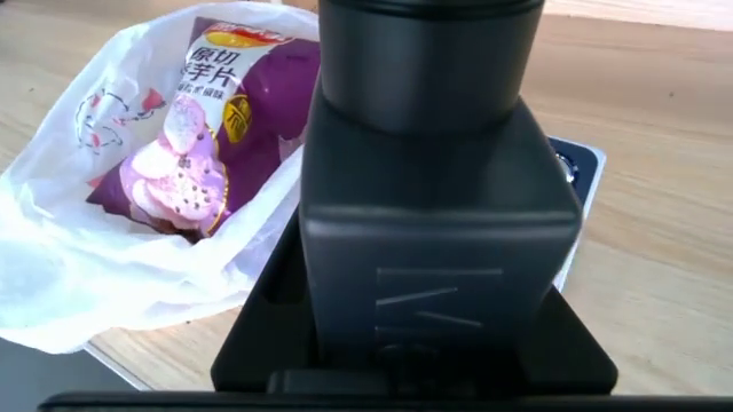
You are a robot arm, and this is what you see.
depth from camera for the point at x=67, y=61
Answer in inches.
22.6 inches
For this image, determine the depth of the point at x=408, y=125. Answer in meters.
0.062 meters
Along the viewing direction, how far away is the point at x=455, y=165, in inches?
2.3 inches
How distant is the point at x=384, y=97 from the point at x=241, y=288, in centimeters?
22.1 centimeters
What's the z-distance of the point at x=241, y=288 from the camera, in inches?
9.9 inches
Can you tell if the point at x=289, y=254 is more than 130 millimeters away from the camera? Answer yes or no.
no
